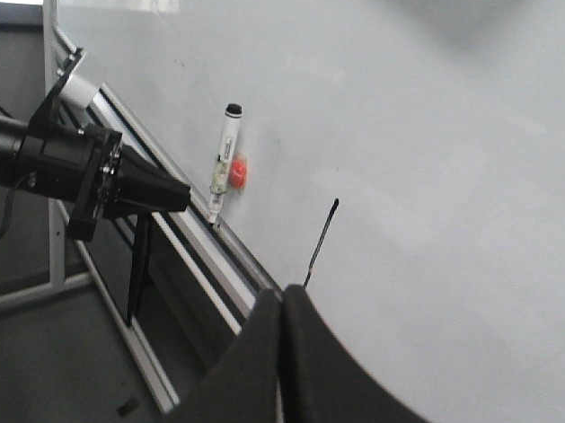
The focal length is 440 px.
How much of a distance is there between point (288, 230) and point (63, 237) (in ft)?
3.303

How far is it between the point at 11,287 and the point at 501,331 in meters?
1.316

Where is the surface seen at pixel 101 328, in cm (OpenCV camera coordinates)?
(-53.6, 34.5, 132.1)

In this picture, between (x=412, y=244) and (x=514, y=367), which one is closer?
(x=514, y=367)

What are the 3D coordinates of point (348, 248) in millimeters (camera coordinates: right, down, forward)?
(52, 29, 344)

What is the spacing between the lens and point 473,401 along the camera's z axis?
0.933ft

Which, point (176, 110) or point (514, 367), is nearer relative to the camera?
point (514, 367)

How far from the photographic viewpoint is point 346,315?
36.2cm

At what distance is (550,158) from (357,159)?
12.6cm

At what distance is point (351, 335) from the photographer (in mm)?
361

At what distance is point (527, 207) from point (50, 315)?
1380 mm

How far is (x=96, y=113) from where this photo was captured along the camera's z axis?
2.398 ft

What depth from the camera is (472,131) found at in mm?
251

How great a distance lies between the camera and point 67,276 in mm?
1322

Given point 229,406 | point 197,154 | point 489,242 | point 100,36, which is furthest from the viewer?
point 100,36

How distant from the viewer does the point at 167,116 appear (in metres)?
0.543

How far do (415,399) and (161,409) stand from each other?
576 mm

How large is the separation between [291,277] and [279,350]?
1.069ft

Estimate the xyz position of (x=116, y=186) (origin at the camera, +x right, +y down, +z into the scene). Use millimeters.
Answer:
(-137, -21, 366)

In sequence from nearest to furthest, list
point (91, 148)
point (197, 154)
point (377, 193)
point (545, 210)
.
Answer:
point (545, 210) < point (377, 193) < point (91, 148) < point (197, 154)

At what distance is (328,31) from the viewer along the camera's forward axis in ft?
1.042

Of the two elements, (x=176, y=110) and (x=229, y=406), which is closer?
(x=229, y=406)

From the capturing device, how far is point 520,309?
250 millimetres
